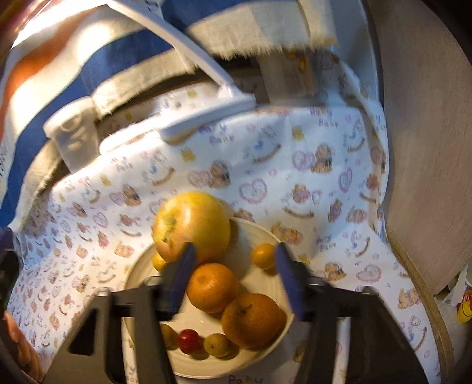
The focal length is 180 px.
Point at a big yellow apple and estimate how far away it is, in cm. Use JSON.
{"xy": [195, 218], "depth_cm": 16.4}
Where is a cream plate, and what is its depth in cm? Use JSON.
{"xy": [248, 235], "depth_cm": 21.9}
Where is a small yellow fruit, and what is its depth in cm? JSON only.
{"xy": [262, 255], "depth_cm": 17.6}
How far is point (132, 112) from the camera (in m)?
0.267
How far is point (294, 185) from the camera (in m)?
0.218
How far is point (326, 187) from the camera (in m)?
0.209
